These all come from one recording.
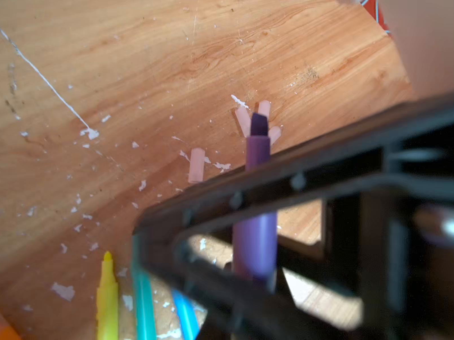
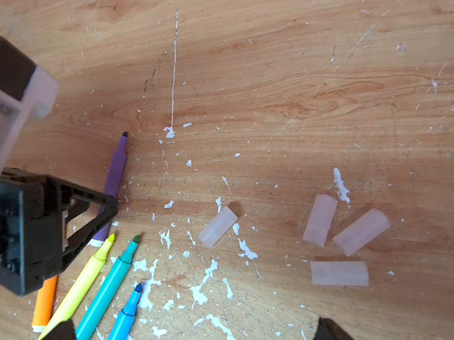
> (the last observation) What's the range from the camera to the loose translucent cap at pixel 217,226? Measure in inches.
Approximately 9.1 inches.
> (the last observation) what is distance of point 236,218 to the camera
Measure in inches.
I'd estimate 9.2 inches.
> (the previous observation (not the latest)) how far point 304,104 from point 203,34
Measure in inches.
roughly 7.1 inches
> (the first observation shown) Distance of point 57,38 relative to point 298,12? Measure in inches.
roughly 14.4 inches
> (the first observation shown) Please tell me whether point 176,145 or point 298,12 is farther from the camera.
That's point 298,12.
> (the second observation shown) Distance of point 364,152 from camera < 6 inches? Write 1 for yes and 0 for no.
0
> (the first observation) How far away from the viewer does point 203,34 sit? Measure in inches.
Close to 11.1 inches.
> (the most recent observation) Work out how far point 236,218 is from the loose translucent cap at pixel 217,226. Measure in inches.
They're about 0.7 inches apart.
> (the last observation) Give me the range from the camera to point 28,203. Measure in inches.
Point 28,203 sits about 6.3 inches away.
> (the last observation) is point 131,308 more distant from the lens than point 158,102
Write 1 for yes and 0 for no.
0
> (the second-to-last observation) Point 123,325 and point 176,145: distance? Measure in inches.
It's about 6.5 inches.
